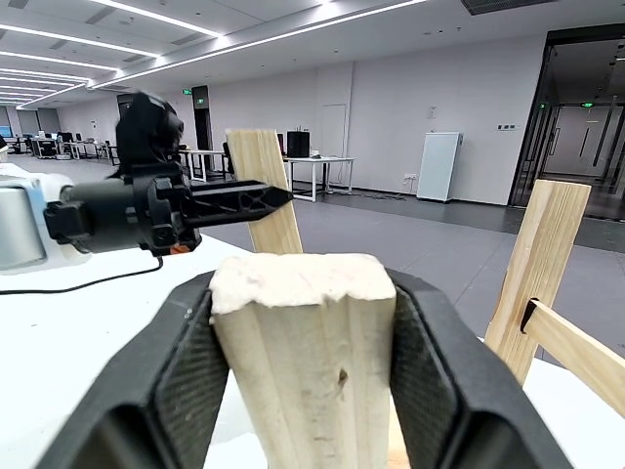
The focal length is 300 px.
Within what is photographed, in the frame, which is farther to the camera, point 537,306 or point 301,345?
point 537,306

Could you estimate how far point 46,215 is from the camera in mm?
182

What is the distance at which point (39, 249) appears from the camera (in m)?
0.190

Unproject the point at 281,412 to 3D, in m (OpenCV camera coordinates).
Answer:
(-0.008, 0.045, 0.083)

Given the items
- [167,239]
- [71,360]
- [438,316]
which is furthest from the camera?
[71,360]

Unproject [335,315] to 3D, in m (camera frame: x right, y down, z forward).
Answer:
(0.006, 0.015, 0.071)

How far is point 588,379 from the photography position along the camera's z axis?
17.6cm

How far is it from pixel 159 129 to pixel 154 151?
0.050ft

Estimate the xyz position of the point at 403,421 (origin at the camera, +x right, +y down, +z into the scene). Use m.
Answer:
(0.023, 0.041, 0.073)

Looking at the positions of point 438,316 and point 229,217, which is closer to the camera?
point 438,316

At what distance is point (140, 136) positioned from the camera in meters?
0.198

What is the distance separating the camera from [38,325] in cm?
41.0

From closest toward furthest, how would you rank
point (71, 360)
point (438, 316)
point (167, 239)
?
1. point (438, 316)
2. point (167, 239)
3. point (71, 360)

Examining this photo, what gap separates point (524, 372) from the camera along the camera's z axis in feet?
0.795

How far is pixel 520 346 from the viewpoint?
240 millimetres

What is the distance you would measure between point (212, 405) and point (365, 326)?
0.136 ft

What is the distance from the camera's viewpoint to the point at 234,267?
3.25 inches

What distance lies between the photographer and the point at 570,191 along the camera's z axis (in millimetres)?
209

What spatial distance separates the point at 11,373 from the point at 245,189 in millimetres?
361

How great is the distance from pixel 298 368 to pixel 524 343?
9.56 inches

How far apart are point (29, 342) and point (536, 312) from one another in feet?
1.827

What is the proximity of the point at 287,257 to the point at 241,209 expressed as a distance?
0.131 metres
